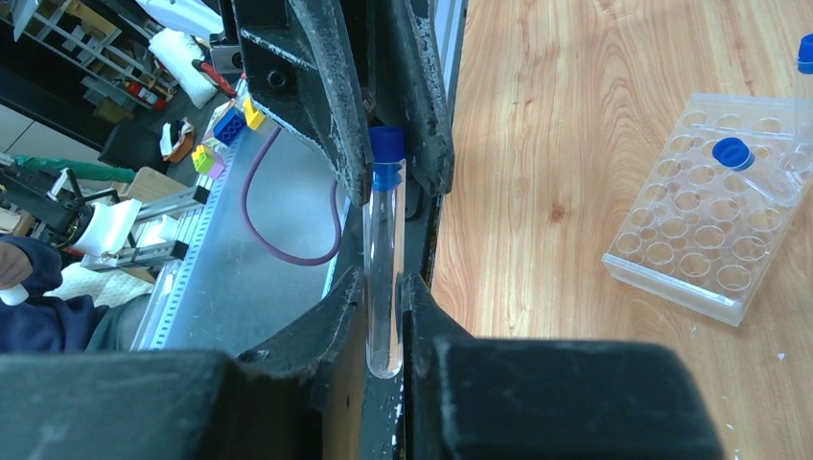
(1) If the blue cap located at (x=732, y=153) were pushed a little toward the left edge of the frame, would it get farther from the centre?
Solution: no
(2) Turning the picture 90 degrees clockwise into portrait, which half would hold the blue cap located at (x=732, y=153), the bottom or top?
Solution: bottom
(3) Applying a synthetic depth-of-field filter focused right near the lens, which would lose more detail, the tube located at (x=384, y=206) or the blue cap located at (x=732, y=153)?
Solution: the blue cap
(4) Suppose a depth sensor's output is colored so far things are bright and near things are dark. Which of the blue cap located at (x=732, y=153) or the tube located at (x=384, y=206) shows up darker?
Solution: the tube
